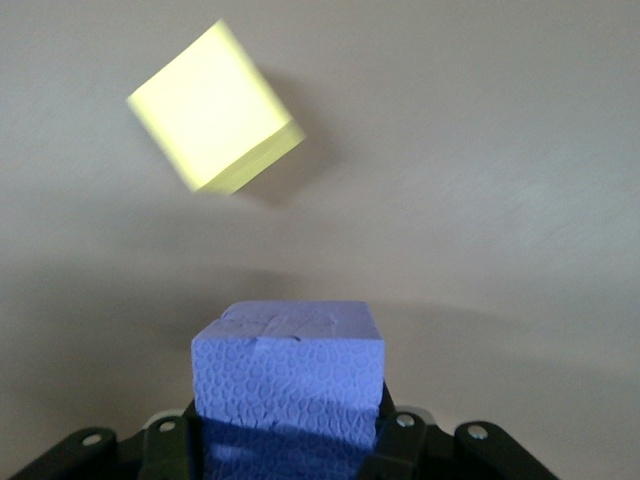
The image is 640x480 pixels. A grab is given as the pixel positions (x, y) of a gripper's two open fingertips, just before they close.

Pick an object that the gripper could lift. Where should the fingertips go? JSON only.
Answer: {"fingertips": [[173, 162], [283, 78]]}

